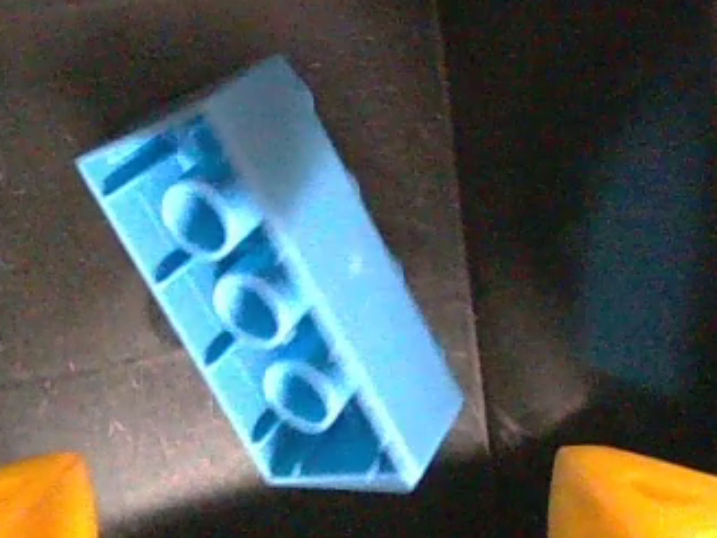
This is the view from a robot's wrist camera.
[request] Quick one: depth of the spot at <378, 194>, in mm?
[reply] 154 mm.
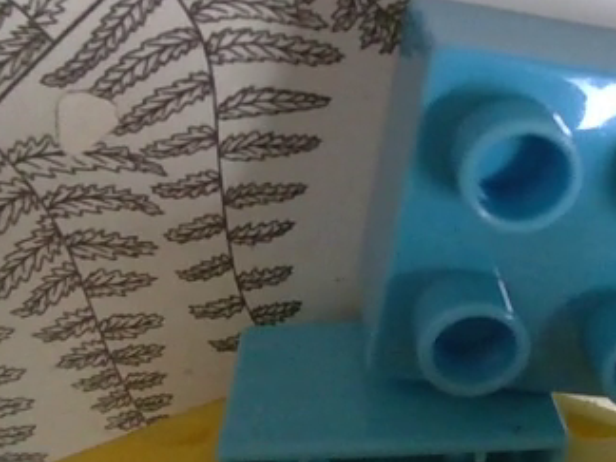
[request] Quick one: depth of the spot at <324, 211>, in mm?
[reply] 83 mm.
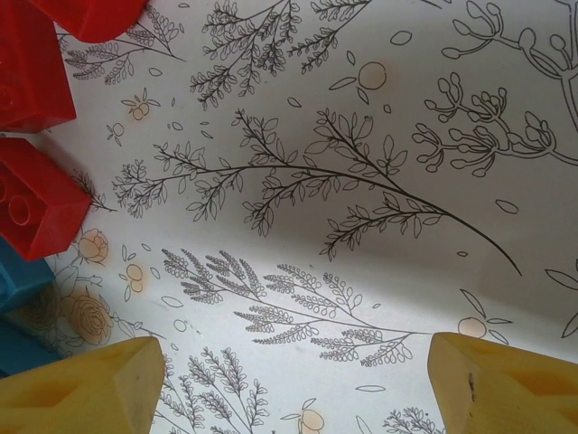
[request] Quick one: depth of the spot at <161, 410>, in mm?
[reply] 170 mm.
